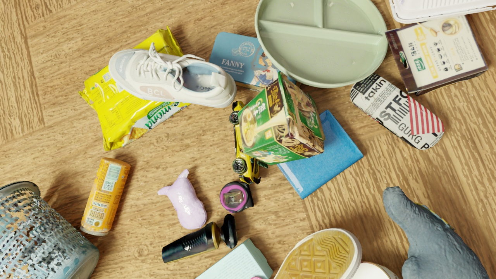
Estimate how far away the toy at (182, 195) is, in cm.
67.2
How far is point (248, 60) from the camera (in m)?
0.624
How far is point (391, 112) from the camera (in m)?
0.557
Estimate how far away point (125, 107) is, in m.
0.674
